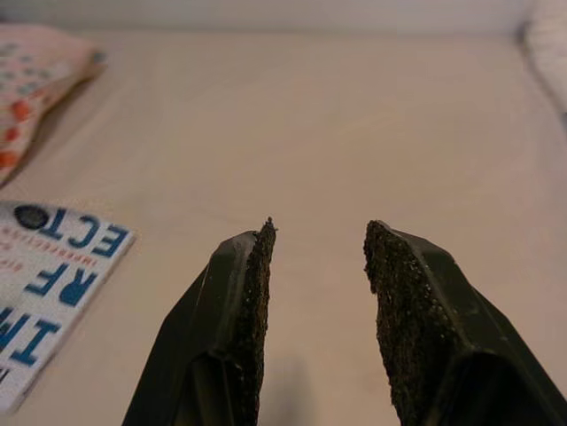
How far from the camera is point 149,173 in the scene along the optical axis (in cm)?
50.1

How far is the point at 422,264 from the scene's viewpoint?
0.073m

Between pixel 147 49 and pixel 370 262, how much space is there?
0.863 m

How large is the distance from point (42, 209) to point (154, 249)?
0.138 metres

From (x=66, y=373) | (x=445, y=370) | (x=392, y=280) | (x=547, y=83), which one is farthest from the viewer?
(x=547, y=83)

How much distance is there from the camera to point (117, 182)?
1.611 feet

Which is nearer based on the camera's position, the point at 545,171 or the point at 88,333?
the point at 88,333

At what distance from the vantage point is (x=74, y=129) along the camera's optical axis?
585mm

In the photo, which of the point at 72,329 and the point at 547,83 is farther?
the point at 547,83

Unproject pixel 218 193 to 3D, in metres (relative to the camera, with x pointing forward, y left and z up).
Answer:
(0.467, 0.085, 0.022)

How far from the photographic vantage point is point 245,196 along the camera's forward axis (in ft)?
1.513

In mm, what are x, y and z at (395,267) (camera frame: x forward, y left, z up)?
(83, -26, -13)

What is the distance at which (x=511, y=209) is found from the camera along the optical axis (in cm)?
42.2

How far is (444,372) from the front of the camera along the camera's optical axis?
0.061m

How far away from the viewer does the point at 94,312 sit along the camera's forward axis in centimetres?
36.2

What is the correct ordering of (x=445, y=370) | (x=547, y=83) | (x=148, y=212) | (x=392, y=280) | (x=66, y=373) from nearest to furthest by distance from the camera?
(x=445, y=370), (x=392, y=280), (x=66, y=373), (x=148, y=212), (x=547, y=83)

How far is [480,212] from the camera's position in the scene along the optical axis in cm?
42.3

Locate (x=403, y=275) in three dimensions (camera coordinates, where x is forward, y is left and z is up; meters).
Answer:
(0.078, -0.026, -0.014)

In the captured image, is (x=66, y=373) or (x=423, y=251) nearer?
(x=423, y=251)

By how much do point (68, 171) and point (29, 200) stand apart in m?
0.062

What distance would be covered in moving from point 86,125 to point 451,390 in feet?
2.163

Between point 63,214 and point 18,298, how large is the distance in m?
0.100

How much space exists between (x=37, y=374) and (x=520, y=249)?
48.9 centimetres
